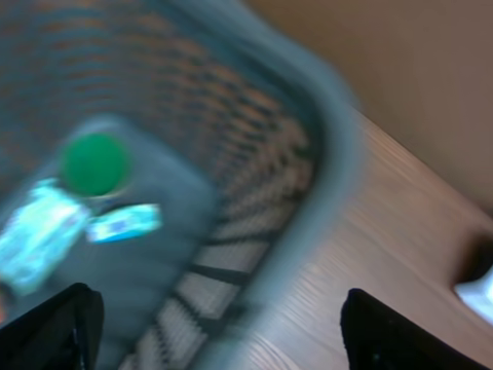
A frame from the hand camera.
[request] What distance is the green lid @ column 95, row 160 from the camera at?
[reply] 35.5 cm.
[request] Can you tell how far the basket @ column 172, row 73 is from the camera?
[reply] Approximately 31.0 cm.
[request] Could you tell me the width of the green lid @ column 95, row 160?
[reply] I'd estimate 6.9 cm.
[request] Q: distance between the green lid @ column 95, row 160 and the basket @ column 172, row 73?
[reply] 12.6 cm
